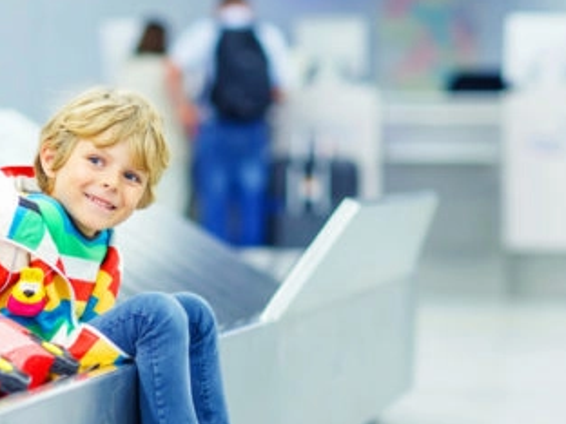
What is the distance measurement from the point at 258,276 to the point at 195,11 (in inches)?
387

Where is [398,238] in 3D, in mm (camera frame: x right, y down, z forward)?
(396, 91, 5801)

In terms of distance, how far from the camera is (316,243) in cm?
476

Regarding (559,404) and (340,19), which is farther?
(340,19)

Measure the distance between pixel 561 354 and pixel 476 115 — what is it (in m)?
4.30

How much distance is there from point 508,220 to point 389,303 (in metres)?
7.15

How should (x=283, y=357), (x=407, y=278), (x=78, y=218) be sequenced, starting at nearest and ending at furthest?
1. (x=78, y=218)
2. (x=283, y=357)
3. (x=407, y=278)

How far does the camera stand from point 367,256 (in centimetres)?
533

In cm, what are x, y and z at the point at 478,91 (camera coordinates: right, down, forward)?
(153, -95, 1329)

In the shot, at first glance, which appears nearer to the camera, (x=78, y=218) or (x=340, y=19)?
(x=78, y=218)

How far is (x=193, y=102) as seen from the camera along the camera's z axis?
40.8 ft

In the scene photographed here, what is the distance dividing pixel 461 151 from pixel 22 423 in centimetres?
1046

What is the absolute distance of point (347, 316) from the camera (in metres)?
5.34

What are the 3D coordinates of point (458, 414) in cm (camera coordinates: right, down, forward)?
(72, 83, 693)

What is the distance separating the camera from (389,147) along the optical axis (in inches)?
515

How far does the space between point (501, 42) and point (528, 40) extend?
0.39m

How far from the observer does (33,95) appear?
1585 centimetres

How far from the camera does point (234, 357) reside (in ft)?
13.1

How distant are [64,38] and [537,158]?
16.6 ft

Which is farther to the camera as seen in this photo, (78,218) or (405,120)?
(405,120)

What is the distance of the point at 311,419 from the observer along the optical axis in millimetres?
4932

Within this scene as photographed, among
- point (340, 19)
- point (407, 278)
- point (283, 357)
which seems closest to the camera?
point (283, 357)

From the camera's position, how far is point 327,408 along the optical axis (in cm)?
516
